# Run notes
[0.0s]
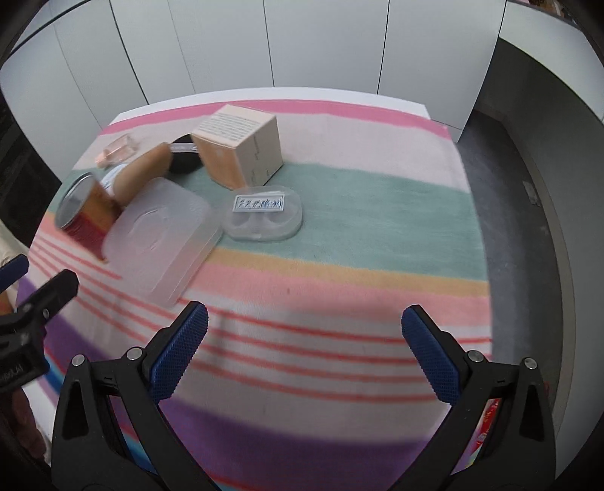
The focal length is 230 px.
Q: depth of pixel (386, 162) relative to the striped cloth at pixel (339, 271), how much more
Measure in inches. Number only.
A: 1.7
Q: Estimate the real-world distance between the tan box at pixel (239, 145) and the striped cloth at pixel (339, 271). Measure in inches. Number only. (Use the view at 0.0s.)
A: 4.0
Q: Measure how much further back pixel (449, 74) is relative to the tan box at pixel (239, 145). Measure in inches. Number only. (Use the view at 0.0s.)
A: 18.4
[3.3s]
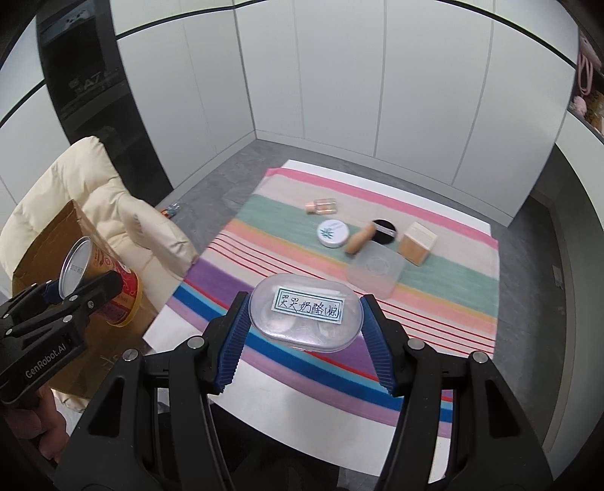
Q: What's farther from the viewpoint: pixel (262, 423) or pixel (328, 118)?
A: pixel (328, 118)
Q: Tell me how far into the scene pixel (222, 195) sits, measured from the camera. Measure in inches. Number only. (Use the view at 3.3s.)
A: 48.1
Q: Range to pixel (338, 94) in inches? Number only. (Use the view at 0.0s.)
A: 9.6
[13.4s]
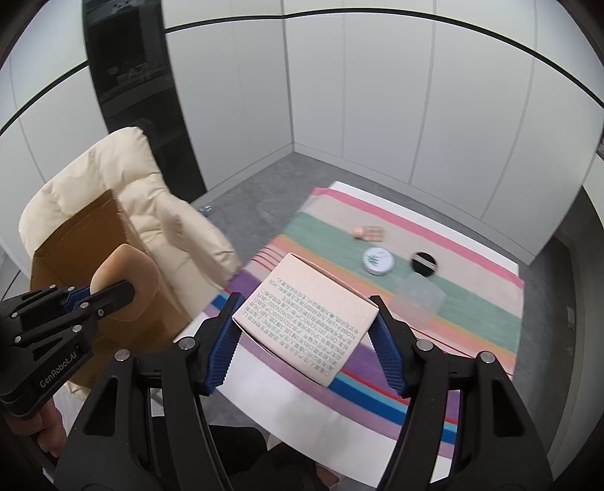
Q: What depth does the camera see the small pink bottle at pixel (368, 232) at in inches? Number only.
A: 17.8
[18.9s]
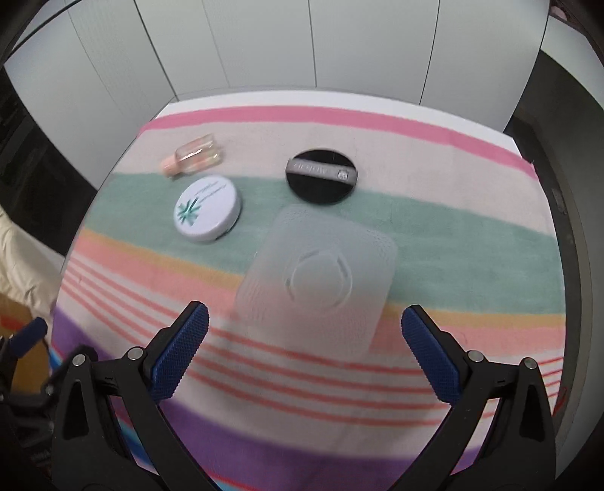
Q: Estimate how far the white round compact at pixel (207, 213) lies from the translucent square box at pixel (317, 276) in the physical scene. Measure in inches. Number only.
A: 3.7
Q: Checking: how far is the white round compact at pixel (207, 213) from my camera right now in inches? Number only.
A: 6.3
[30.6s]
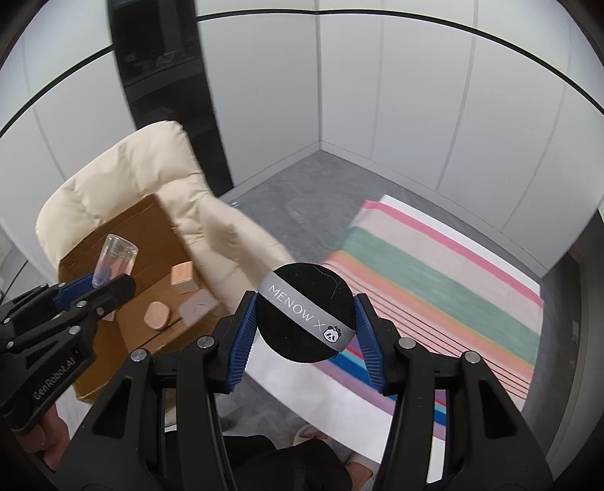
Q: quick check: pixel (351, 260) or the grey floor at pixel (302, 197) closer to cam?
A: pixel (351, 260)
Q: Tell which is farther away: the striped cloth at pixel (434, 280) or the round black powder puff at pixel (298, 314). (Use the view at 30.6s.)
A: striped cloth
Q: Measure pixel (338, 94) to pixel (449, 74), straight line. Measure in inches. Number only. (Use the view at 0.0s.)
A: 31.2
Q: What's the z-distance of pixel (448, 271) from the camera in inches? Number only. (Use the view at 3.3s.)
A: 14.1
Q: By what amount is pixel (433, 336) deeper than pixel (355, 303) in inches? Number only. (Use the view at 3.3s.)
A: 7.0
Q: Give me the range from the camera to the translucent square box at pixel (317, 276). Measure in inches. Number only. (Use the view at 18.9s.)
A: 4.9
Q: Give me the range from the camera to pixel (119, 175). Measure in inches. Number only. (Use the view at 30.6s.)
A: 17.2
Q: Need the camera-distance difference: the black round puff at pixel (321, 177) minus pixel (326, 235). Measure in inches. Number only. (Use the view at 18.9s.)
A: 1.3
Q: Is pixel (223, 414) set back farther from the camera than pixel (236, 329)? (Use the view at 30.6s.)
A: yes
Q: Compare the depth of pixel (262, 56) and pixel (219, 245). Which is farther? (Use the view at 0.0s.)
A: pixel (262, 56)
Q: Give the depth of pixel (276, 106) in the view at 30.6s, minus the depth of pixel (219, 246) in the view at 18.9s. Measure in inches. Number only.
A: 38.7
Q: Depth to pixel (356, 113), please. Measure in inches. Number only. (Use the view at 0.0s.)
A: 8.8
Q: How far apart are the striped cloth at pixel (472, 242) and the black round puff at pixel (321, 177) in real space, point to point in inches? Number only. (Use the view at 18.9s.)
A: 5.1
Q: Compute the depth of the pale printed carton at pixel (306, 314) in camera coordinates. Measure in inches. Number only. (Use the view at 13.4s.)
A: 3.7
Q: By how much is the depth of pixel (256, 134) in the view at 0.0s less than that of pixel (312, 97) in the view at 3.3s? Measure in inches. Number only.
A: 38.6
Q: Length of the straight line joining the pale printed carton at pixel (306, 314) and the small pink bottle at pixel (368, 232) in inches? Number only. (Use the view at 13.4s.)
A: 15.1
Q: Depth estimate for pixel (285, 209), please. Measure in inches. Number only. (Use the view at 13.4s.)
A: 48.2
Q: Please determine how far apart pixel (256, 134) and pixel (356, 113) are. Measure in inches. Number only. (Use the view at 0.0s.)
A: 5.4
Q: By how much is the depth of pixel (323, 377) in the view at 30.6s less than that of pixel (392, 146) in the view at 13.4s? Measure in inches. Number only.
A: 31.5
